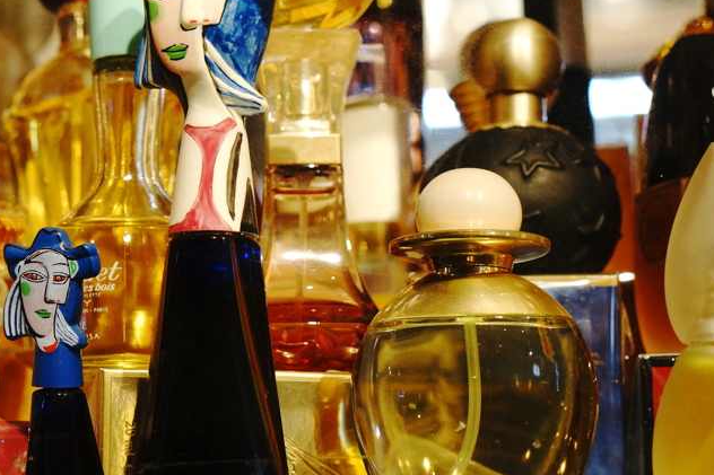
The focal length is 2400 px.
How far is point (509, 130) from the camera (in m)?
0.64
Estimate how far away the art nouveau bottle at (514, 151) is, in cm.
67.0
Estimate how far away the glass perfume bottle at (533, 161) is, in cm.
67.0
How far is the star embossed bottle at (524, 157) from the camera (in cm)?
67.0
